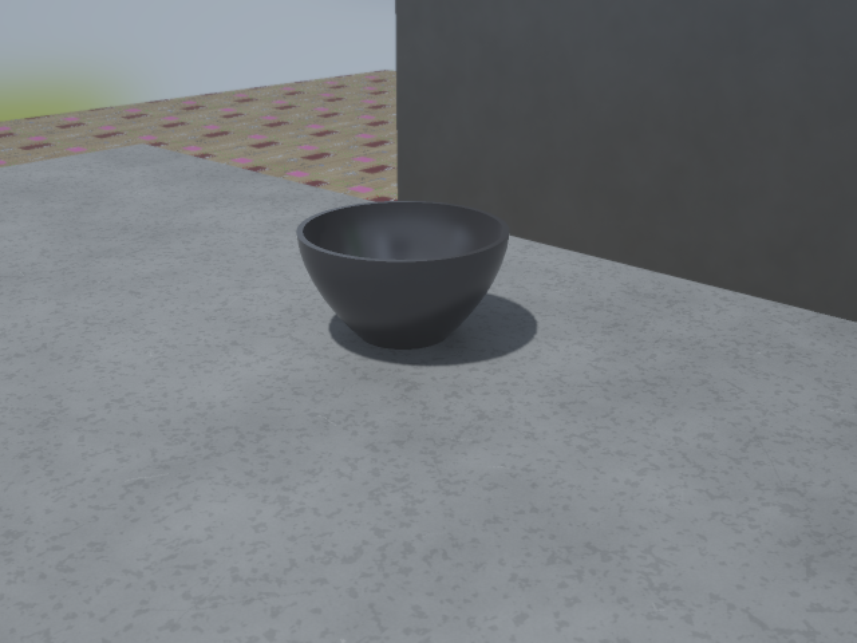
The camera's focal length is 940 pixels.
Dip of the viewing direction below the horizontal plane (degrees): 22°
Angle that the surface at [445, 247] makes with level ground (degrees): 66°
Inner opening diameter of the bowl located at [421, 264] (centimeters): 9 cm
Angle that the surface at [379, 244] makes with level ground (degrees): 66°
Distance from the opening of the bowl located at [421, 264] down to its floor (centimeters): 5 cm
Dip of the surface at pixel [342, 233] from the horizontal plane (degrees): 74°
